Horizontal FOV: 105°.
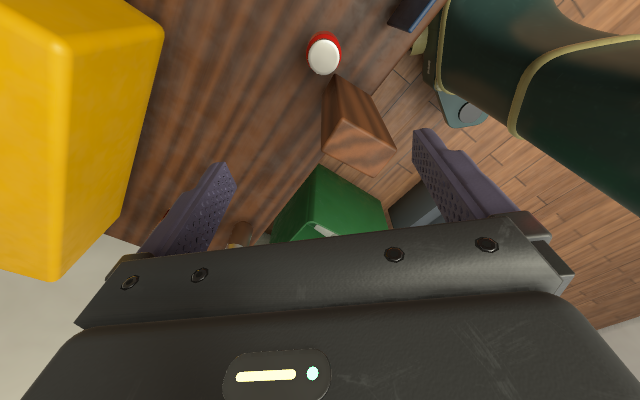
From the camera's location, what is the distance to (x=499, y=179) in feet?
5.375

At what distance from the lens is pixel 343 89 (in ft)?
1.509

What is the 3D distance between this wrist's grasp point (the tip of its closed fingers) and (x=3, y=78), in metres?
0.451

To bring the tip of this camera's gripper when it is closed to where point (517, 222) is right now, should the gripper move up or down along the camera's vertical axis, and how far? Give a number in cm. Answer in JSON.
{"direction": "down", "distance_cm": 3.1}

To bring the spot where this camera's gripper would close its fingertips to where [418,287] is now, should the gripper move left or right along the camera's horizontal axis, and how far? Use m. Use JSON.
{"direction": "right", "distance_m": 0.022}

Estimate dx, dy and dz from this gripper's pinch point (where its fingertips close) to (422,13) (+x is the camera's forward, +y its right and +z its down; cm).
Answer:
(19.8, 14.5, -23.8)

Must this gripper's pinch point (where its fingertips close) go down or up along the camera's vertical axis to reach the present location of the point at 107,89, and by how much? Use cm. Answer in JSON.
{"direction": "up", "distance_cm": 15.8}

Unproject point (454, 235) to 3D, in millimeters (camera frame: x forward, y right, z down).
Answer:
(60, 33, 9)

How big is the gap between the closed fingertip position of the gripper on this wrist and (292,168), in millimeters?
553

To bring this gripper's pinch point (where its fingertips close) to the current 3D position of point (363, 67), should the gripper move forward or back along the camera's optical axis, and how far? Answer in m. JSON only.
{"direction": "forward", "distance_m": 0.384}

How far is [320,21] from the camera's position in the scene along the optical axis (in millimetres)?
485

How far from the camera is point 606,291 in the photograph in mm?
2445

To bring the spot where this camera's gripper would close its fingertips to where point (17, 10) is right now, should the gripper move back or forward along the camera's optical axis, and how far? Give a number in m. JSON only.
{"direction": "forward", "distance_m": 0.135}

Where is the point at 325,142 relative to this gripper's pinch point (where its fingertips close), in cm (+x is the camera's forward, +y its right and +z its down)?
(20.5, 0.9, -5.9)

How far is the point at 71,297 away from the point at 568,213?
3.007 metres

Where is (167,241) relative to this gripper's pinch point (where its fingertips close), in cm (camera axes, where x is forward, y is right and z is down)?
(-5.0, -6.0, 4.1)

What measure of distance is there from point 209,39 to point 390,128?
1121mm

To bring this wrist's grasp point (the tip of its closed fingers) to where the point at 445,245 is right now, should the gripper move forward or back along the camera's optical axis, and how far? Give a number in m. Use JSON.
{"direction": "back", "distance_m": 0.092}

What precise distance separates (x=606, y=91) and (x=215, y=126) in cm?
78.2

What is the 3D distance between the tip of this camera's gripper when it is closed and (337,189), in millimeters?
1335
